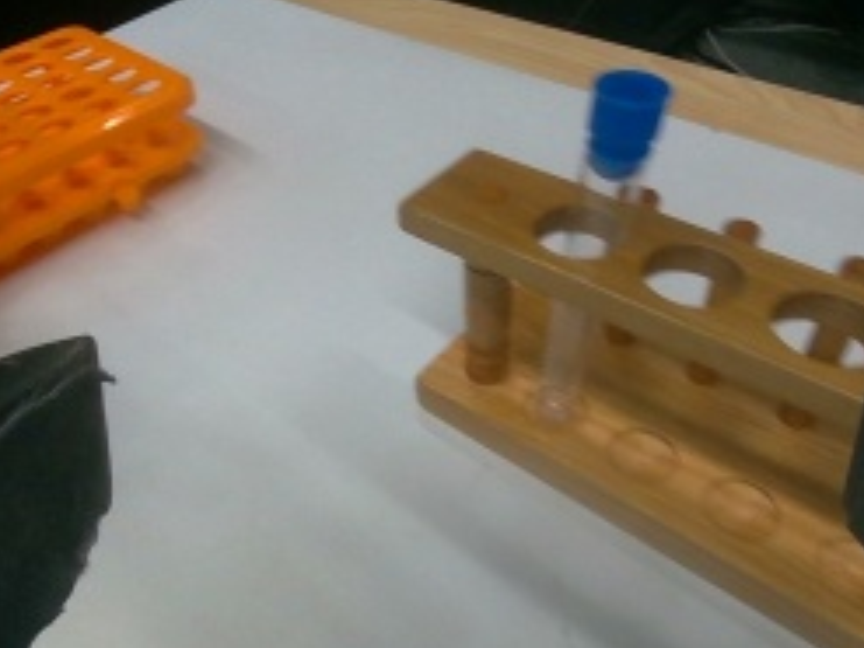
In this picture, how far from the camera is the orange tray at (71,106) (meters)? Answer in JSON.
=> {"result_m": 0.350}
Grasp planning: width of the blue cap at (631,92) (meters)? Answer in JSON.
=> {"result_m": 0.013}
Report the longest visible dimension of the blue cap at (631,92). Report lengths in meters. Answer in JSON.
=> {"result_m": 0.022}
